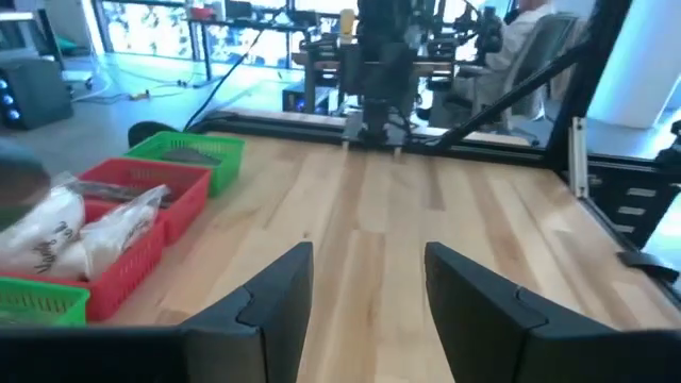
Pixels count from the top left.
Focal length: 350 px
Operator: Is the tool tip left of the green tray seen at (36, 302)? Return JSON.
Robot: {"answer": false}
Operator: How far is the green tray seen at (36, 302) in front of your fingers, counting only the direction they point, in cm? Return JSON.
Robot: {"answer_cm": 13.3}
